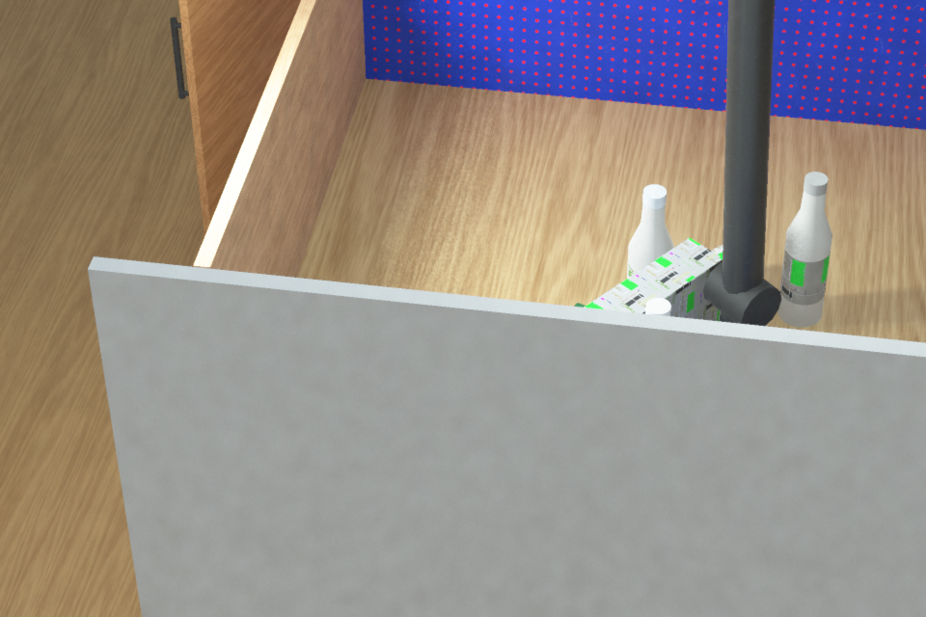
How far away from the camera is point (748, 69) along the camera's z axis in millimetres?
2464

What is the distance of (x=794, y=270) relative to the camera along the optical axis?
2.913 metres

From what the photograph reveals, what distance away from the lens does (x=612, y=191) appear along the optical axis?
320.0 centimetres

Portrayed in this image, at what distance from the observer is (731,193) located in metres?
2.598

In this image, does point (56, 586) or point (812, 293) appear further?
point (56, 586)

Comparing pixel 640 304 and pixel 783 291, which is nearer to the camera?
pixel 640 304

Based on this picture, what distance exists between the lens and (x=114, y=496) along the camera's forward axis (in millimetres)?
3620

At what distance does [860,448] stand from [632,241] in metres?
0.782

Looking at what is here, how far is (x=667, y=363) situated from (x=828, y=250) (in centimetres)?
84.1

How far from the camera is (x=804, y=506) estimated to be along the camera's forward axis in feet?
7.254

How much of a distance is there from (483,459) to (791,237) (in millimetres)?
807

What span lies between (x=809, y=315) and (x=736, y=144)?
0.485 meters

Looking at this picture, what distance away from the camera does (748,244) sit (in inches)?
104.09

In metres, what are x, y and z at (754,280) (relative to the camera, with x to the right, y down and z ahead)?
(0.358, -0.035, 2.687)

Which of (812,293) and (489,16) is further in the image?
(489,16)

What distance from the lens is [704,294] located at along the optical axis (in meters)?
2.746

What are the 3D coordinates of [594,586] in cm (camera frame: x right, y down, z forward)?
(14.1, 29.7, 234.1)
